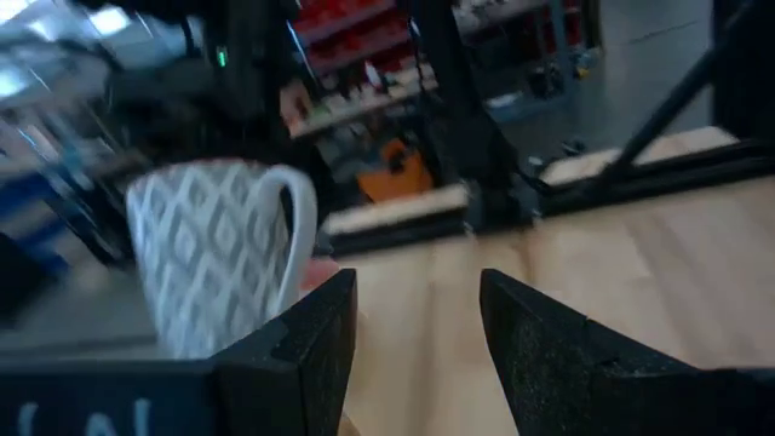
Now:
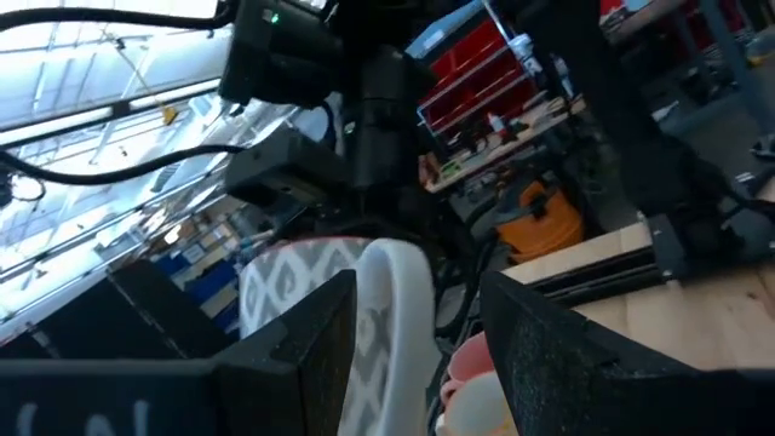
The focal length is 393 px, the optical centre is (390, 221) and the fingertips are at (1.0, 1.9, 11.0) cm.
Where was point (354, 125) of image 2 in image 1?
[224, 48]
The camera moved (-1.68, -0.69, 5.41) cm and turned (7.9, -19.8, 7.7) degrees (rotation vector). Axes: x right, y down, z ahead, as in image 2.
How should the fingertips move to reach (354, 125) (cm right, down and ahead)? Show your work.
In image 1: (224, 48)
Lens distortion: too large to triangulate
Depth ≈ 24.8 cm
Right of the camera = (x - centre x) · depth / focal length = (354 - 390) · 24.8 / 393 = -2.3 cm
Down from the camera = (y - centre y) · depth / focal length = (125 - 221) · 24.8 / 393 = -6.1 cm
Offset = (right, down, depth) - fingertips = (-2.3, -6.1, 24.8) - (1.0, 1.9, 11.0) = (-3.3, -8.0, 13.8) cm
Between the fingers? no
